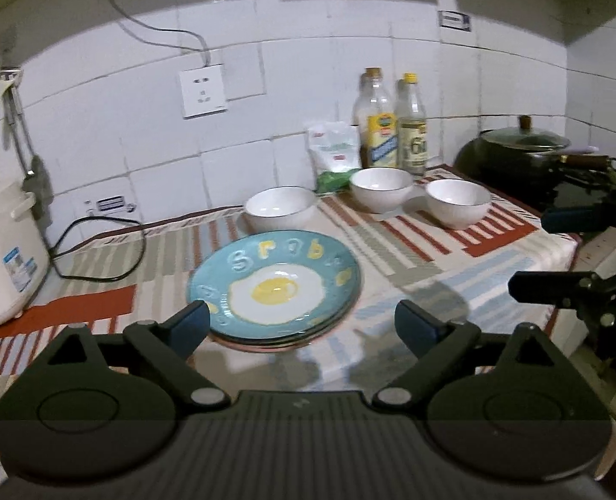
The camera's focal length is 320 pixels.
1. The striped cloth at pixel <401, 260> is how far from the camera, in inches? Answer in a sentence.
The camera sees the striped cloth at pixel <401, 260> at a depth of 17.7 in.
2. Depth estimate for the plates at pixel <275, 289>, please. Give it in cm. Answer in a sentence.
In this image, the depth of the plates at pixel <275, 289> is roughly 38.0 cm.
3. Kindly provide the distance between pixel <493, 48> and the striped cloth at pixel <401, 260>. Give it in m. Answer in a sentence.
The real-world distance between pixel <493, 48> and the striped cloth at pixel <401, 260> is approximately 0.755 m.
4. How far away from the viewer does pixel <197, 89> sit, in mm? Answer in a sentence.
Pixel <197, 89> appears at a camera distance of 522 mm.
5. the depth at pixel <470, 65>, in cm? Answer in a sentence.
Pixel <470, 65> is at a depth of 67.9 cm.
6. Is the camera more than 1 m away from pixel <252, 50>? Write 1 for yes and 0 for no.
0
